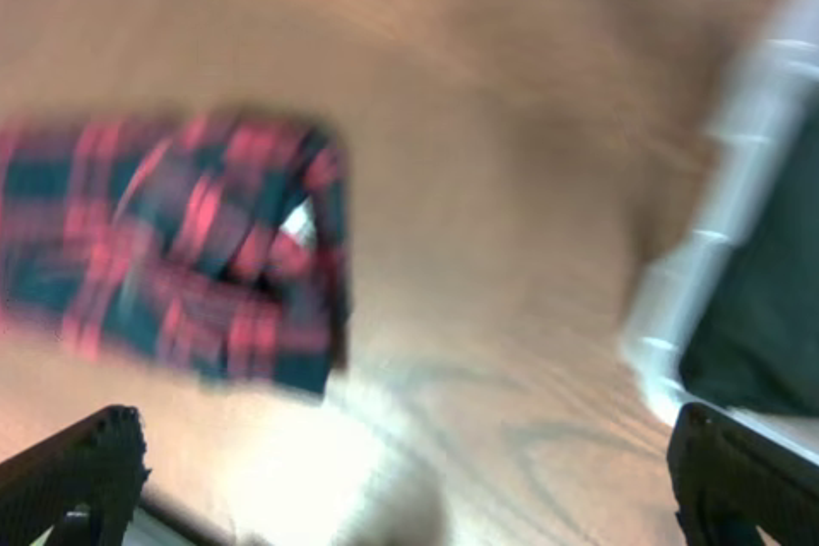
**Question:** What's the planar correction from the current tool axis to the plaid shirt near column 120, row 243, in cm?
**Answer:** The gripper should go 19.3 centimetres to the left and 10.1 centimetres down.

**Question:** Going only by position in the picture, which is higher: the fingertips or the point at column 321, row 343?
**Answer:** The point at column 321, row 343 is higher in the picture.

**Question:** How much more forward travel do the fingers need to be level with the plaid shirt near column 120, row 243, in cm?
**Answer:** 27.5 centimetres ahead.

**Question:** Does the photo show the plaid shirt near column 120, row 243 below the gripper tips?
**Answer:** No.

